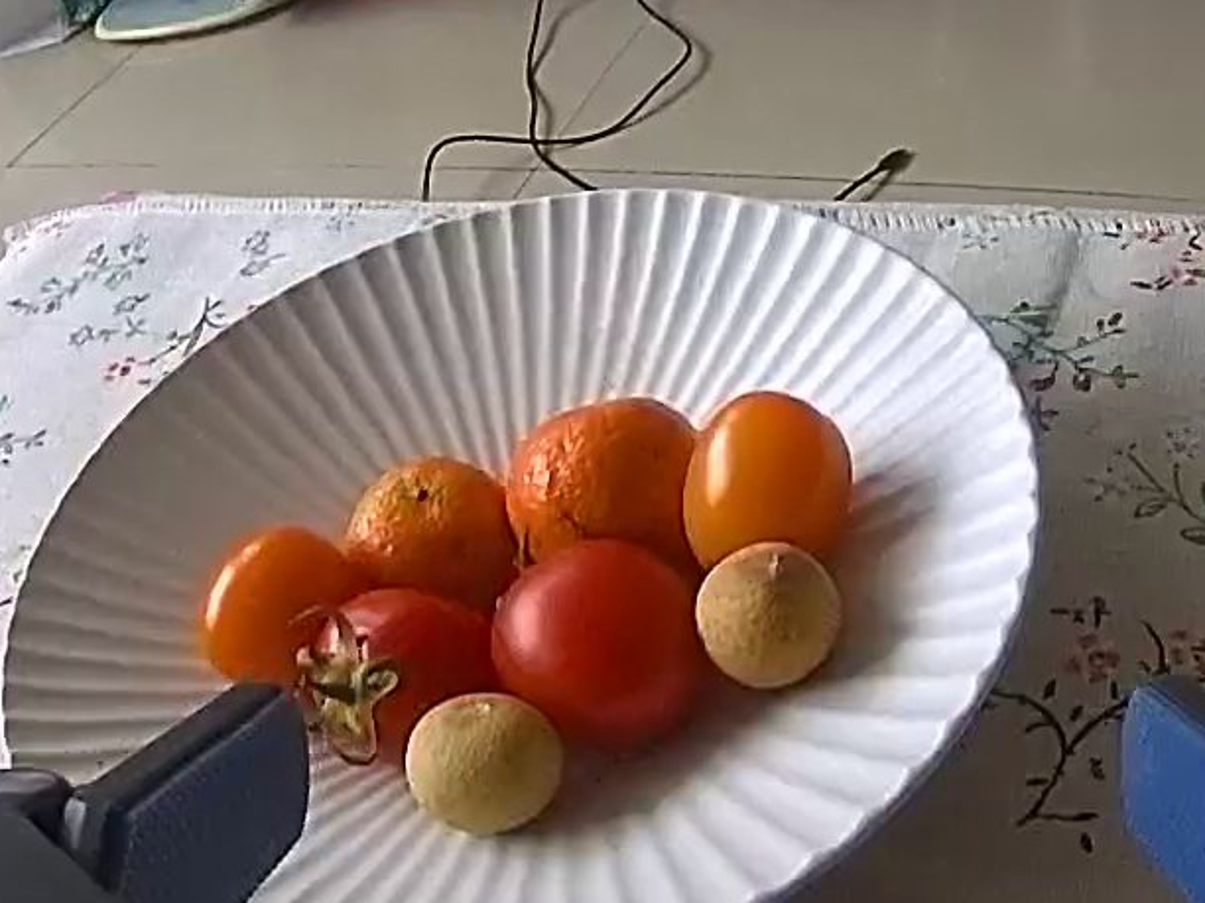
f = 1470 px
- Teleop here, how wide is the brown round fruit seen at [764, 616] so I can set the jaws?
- About 2.3 cm
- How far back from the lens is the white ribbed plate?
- About 32.7 cm
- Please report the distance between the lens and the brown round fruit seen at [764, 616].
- About 23.0 cm
